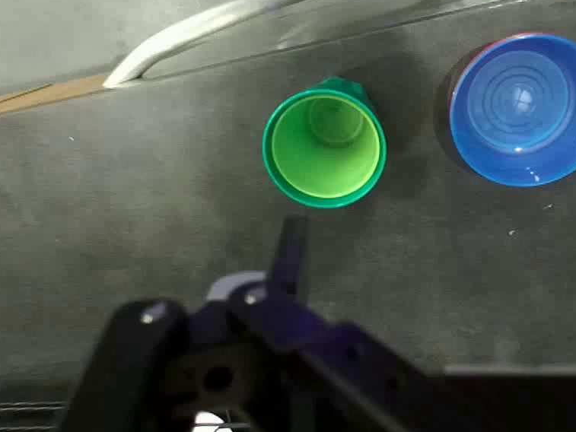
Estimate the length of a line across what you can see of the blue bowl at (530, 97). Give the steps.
Actual size ≈ 11.8 cm
Opposite edges: (529, 33), (529, 185)
Apparent size = 185 - 33 = 152 px
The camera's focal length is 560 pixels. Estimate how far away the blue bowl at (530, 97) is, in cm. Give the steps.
Depth = focal length * actual size / apparent size = 560 * 11.8 / 152 = 43.5 cm
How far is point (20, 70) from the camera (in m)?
1.350
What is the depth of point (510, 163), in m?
0.466
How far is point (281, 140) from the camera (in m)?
0.405
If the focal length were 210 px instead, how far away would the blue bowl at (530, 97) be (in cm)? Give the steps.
Depth = focal length * actual size / apparent size = 210 * 11.8 / 152 = 16.3 cm
